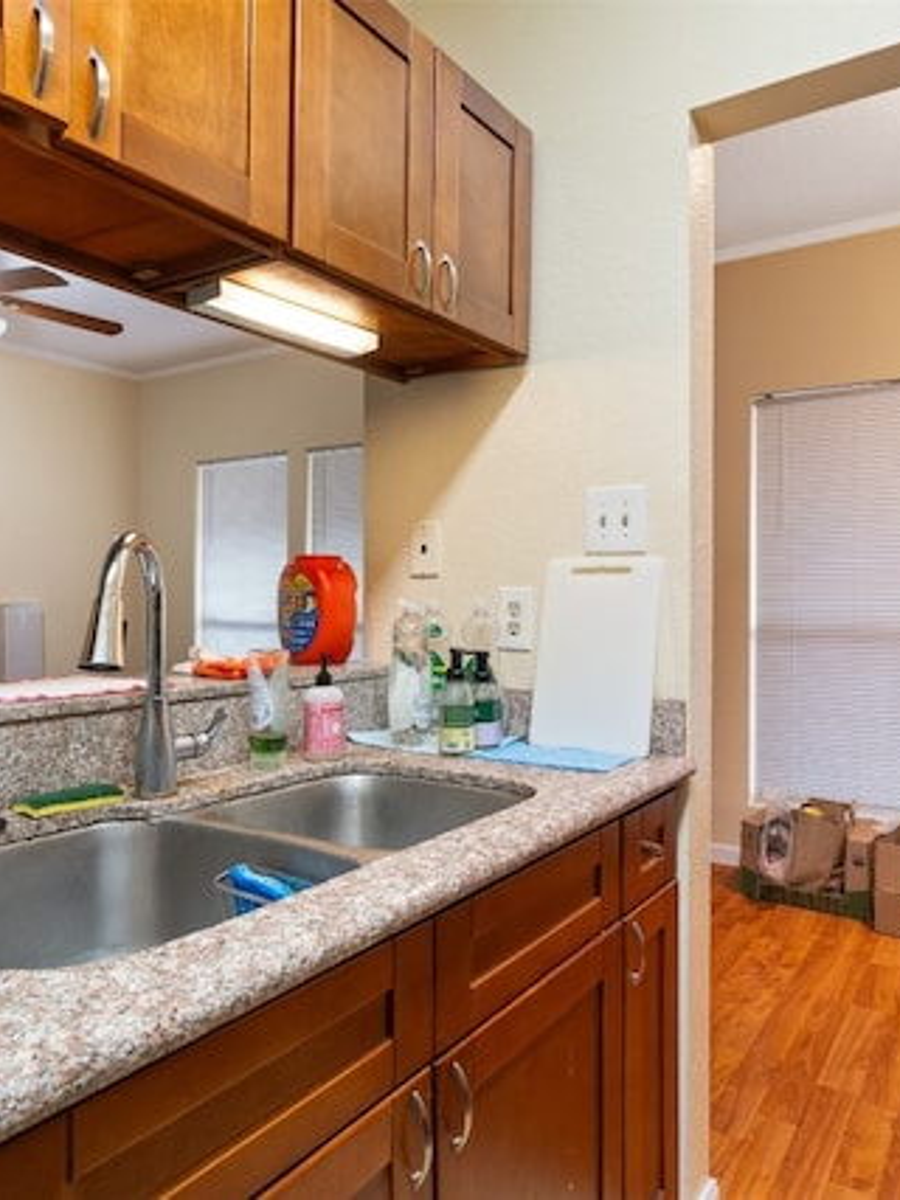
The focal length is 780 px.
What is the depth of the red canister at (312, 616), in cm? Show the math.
Edge pixels: (317, 553), (317, 665)
Physical span ≈ 24.2 cm
Span in pixels = 665 - 553 = 112 px
Depth = focal length * physical span / span in pixels = 780 * 24.2 / 112 = 168.5 cm
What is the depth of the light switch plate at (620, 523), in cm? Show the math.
Edge pixels: (615, 484), (615, 554)
Physical span ≈ 13.8 cm
Span in pixels = 554 - 484 = 70 px
Depth = focal length * physical span / span in pixels = 780 * 13.8 / 70 = 153.8 cm
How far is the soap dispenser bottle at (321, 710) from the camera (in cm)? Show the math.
Edge pixels: (322, 661), (325, 758)
Physical span ≈ 18.2 cm
Span in pixels = sqrt((325 - 322)^2 + (758 - 661)^2) = 97 px
Depth = focal length * physical span / span in pixels = 780 * 18.2 / 97 = 146.4 cm
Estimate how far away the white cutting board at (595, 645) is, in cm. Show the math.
Edge pixels: (604, 556), (588, 752)
Physical span ≈ 38.9 cm
Span in pixels = sqrt((604 - 588)^2 + (752 - 556)^2) = 197 px
Depth = focal length * physical span / span in pixels = 780 * 38.9 / 197 = 154.0 cm
